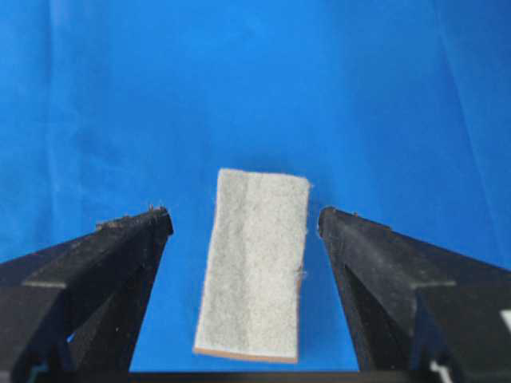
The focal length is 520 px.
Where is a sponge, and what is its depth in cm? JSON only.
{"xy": [255, 263], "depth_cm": 29.8}
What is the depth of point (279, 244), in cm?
30.1
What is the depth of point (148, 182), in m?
0.344
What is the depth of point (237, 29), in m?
0.388
